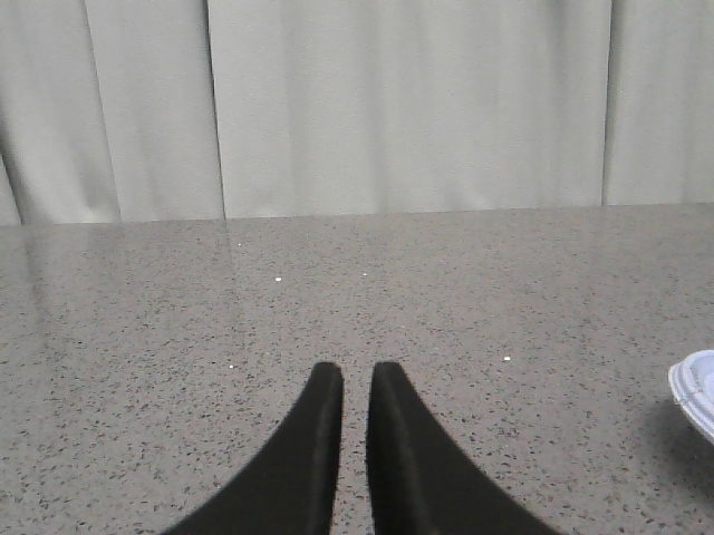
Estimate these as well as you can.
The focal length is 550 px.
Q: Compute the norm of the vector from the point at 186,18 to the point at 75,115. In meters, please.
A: 0.164 m.
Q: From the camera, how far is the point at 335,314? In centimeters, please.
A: 39.5 cm.
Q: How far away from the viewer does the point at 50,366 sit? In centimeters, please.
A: 34.4 cm.
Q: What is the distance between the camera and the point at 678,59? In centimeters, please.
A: 59.6 cm.
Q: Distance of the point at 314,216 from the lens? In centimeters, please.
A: 63.3 cm.
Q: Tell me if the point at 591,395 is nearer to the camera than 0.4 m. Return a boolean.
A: True
